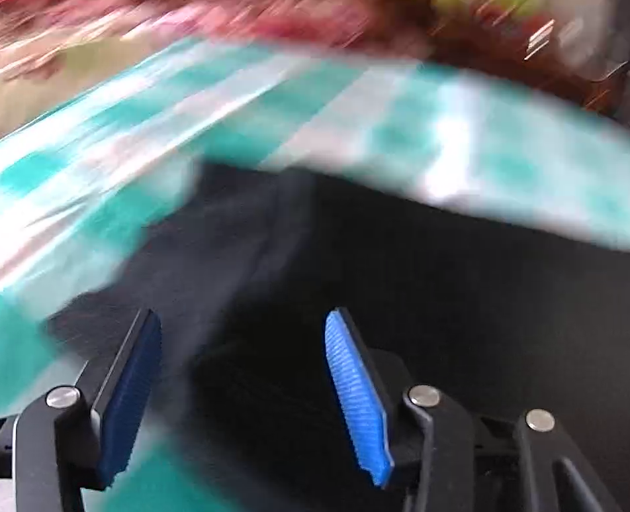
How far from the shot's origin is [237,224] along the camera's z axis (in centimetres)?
18.3

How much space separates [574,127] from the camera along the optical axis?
47.2 cm

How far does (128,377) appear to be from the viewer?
0.263 ft

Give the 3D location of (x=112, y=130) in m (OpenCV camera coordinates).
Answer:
(-0.165, -0.103, 0.296)

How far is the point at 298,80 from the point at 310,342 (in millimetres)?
367

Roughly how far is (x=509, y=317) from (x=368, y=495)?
120 millimetres

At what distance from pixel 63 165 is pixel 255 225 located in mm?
177

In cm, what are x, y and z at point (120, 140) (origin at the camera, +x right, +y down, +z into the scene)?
(-15.2, -9.1, 28.5)

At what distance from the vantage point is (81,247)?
0.198 meters

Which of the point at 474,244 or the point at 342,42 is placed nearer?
the point at 474,244

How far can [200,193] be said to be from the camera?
0.202 metres

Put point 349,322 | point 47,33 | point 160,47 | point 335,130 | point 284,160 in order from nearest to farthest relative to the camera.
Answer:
point 349,322
point 284,160
point 335,130
point 160,47
point 47,33

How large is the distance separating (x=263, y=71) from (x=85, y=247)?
33.4 centimetres

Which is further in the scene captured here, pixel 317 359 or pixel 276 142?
pixel 276 142

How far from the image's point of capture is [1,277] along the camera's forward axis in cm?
17.0

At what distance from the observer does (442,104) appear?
45.1cm

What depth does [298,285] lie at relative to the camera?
0.164m

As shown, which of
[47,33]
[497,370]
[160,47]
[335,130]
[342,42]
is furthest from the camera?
[342,42]

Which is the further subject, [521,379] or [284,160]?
[284,160]

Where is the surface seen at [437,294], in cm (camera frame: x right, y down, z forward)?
(6.1, 1.9, 19.6)

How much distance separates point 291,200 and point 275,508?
5.35 inches

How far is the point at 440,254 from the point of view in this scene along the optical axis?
0.696ft

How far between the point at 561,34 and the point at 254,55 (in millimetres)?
1130
